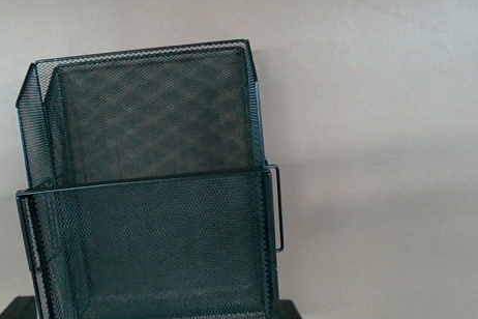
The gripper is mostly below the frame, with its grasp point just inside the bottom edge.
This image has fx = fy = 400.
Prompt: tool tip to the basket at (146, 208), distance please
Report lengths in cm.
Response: 38

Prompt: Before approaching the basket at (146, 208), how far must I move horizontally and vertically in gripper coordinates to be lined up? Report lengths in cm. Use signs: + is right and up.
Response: -4, -5

